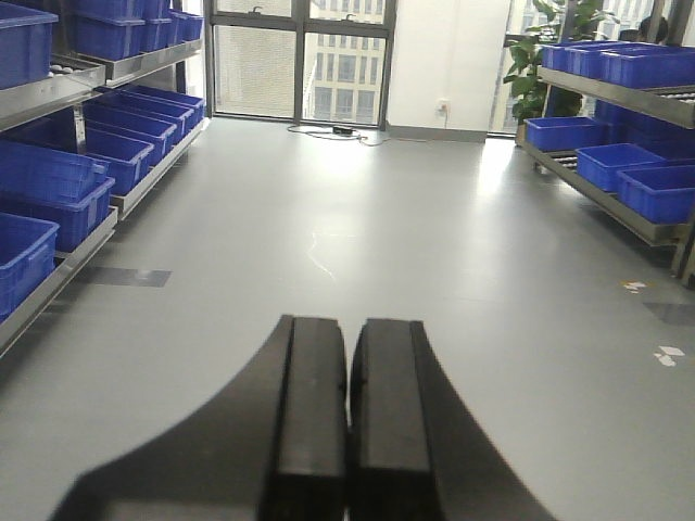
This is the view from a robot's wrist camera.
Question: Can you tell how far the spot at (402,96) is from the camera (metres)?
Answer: Its depth is about 4.466 metres.

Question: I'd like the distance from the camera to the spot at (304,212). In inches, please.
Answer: 106.6 inches.

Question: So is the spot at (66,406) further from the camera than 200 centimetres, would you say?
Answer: No.

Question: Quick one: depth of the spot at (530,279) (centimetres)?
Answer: 219.5 centimetres, roughly.

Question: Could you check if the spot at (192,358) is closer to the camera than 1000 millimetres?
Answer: No.

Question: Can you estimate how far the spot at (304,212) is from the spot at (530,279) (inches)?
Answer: ~44.4 inches

